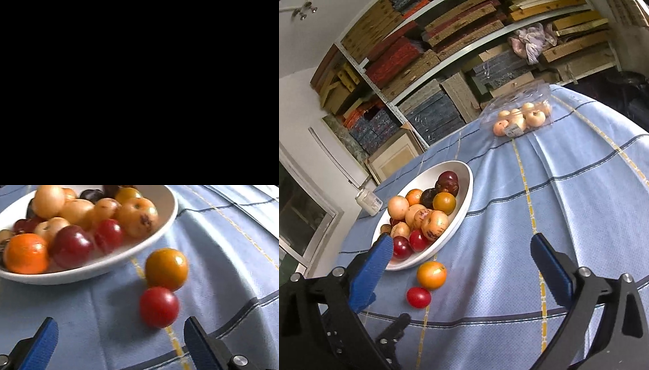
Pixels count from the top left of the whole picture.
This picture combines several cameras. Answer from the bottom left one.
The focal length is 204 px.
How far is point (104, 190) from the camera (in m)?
0.281
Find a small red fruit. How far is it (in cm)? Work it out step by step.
Location: (159, 307)
Opposite edges: (159, 287), (159, 328)
Apparent size = 328 - 287 = 41 px
Real size ≈ 3.0 cm
Distance = focal length * real size / apparent size = 204 * 3.0 / 41 = 14.9 cm
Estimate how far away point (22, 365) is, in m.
0.068
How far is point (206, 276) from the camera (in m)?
0.182
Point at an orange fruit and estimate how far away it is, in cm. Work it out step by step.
Location: (166, 269)
Opposite edges: (145, 264), (188, 273)
Apparent size = sqrt((188 - 145)^2 + (273 - 264)^2) = 44 px
Real size ≈ 3.6 cm
Distance = focal length * real size / apparent size = 204 * 3.6 / 44 = 16.7 cm
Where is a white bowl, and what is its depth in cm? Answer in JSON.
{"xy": [155, 194], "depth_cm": 26.6}
